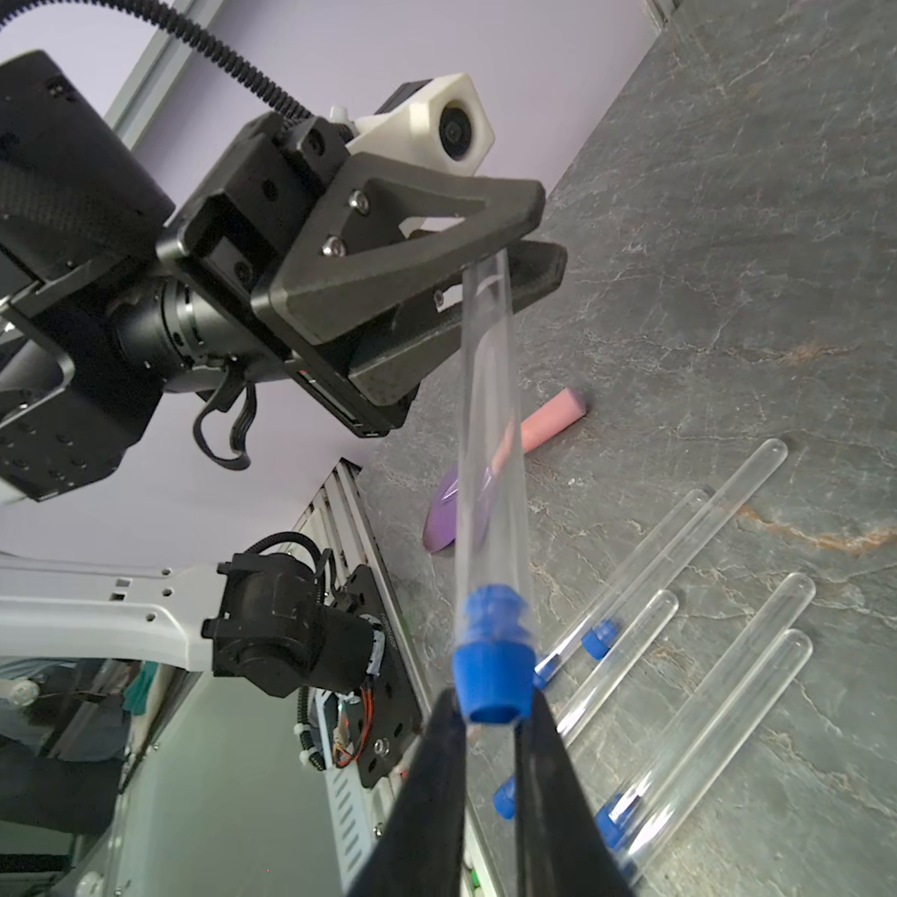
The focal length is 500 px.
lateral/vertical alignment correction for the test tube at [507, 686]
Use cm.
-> 0.3 cm right, then 1.6 cm up
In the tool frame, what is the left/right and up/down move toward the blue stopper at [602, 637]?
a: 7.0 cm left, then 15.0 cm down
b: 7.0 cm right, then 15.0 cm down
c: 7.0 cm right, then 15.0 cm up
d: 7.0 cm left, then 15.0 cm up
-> b
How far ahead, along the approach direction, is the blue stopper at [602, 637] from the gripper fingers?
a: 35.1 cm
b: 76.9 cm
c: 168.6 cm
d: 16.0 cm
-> d
